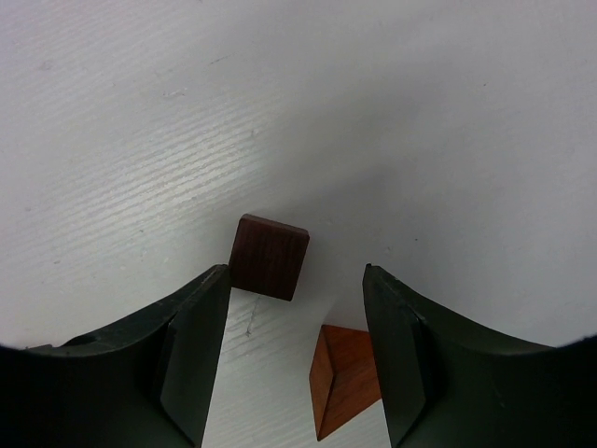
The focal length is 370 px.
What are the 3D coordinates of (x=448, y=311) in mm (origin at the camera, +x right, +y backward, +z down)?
(40, -94, 23)

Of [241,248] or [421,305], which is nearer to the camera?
[421,305]

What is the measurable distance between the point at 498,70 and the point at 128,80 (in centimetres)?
15.5

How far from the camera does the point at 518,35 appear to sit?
0.502 feet

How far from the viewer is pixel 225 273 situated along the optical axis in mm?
139

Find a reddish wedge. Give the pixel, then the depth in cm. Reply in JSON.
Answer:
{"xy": [347, 378], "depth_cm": 14.1}

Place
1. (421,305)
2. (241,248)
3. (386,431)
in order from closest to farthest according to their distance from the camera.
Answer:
(421,305) < (241,248) < (386,431)

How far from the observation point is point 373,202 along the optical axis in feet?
0.533

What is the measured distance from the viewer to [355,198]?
16.2cm

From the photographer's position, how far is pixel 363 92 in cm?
15.4

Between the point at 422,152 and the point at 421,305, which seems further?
the point at 422,152

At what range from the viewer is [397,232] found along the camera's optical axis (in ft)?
0.543

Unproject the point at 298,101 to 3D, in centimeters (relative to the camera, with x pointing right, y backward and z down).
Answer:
(0.2, -15.3, -5.1)

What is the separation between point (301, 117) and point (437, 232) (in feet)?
0.261

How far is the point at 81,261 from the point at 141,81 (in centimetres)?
8.2

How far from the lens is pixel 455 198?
0.538ft

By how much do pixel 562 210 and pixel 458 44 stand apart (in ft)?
0.294

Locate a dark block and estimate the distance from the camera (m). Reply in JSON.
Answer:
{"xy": [270, 257], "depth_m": 0.151}

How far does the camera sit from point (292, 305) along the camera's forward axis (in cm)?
16.9
